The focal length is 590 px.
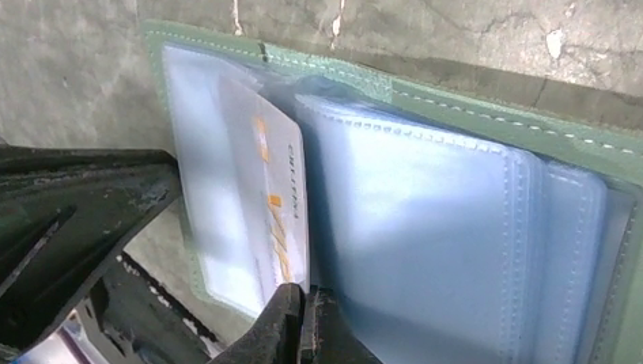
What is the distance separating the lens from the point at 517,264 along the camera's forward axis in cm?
10.8

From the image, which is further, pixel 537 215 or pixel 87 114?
pixel 87 114

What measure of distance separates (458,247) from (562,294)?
2.2 cm

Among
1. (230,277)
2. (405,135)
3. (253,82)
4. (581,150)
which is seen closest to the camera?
(581,150)

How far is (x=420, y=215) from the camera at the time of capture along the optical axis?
121 millimetres

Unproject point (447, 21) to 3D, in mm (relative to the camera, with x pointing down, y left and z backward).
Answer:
(-29, -23, -110)

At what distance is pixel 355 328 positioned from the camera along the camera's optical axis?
0.499 ft

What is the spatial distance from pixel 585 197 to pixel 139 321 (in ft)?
0.890

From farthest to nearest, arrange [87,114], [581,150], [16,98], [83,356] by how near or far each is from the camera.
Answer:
[83,356]
[16,98]
[87,114]
[581,150]

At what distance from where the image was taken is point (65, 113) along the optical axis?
0.275m

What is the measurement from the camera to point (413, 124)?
4.58 inches

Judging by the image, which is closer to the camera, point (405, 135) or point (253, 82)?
point (405, 135)

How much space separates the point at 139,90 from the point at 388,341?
5.00 inches

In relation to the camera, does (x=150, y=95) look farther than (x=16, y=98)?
No

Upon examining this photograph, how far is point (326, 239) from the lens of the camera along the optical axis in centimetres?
14.5

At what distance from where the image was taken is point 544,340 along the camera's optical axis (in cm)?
11.0

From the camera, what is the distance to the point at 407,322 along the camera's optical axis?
13.6cm

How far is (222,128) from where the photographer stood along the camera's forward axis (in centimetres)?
17.2

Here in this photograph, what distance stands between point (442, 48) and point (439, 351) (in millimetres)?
67

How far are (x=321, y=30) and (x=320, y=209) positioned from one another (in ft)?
0.136

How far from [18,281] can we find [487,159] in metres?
0.156

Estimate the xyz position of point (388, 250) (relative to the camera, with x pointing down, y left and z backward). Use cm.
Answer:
(1.5, -1.5, -13.1)

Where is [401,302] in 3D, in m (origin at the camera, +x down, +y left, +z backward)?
(0.028, -0.019, -0.134)
